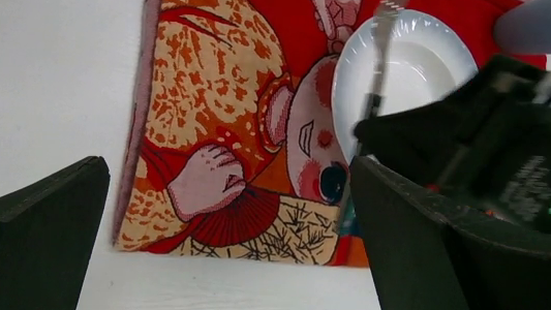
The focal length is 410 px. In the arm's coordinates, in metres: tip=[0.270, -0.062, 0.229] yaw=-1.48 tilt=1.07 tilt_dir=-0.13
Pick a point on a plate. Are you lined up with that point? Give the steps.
Plate: pixel (430, 62)
Going straight down, the gripper lands at: (146, 170)
Offset right in the image ≈ 0.307 m
Offset up in the image ≈ 0.119 m
Image right, in the arm's axes = (cos(yaw), sin(yaw)) = (cos(-1.48), sin(-1.48)) = (0.091, -0.996)
Image up, in the arm's axes = (-sin(yaw), cos(yaw)) = (0.996, 0.091)
Move = offset right × image right + offset up × image up = 0.307 × (0.091, -0.996) + 0.119 × (0.996, 0.091) = (0.146, -0.295) m
New position = tip + move = (0.270, -0.062) + (0.146, -0.295) = (0.416, -0.357) m
Distance to move = √(0.146² + (-0.295)²) = 0.329 m
Lined up (within 0.02 m)? 0.329 ≥ 0.02, so no
